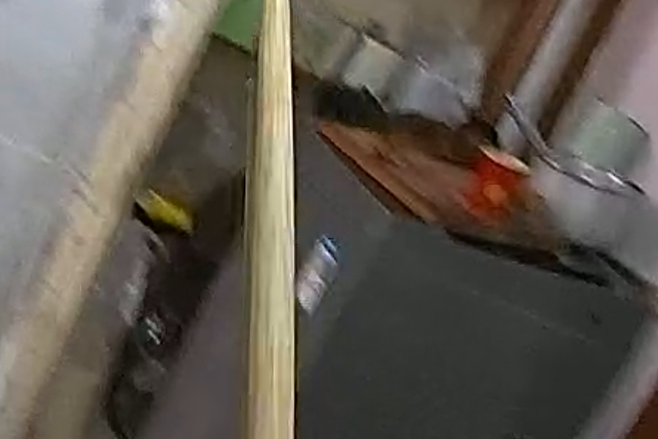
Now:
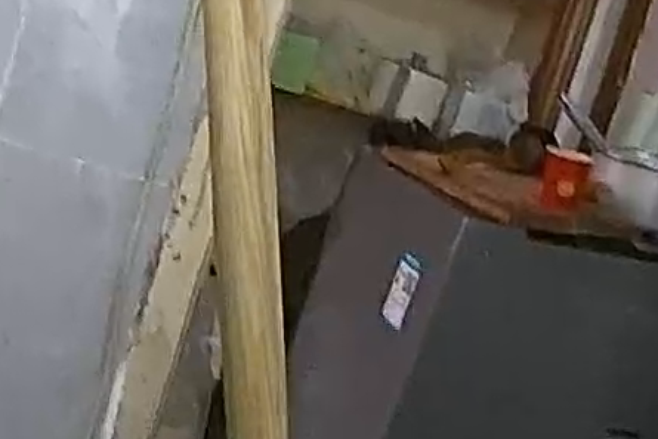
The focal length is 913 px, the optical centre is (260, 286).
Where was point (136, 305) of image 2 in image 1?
[29, 280]
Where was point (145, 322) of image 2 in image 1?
[37, 299]
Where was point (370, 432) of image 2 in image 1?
hidden
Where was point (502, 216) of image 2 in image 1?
[426, 215]
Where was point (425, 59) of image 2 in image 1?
[383, 29]
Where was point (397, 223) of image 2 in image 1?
[321, 204]
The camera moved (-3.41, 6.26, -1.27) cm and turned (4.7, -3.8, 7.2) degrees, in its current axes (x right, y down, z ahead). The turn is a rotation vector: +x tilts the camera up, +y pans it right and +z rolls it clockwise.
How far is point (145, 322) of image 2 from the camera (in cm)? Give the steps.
Same point in image 1: (37, 299)
Lens distortion: small
Without the rotation = (37, 299) rotated by (-4.7, 3.8, -7.2) degrees = (107, 397)
Shift in y = 397 - 322 = 75 px
Pixels from centre = 397 - 286 = 111 px
Depth = (focal length · move down - pixels from centre · move ahead) / shift = (913 · 6.26 - 111 · (-1.27)) / 75 = (5715.38 - (-140.97)) / 75 = 5856.35 / 75 = 78.1 cm
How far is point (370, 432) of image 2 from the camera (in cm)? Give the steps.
Same point in image 1: hidden, so can't triangulate
Depth by eye ≈ 127.6 cm
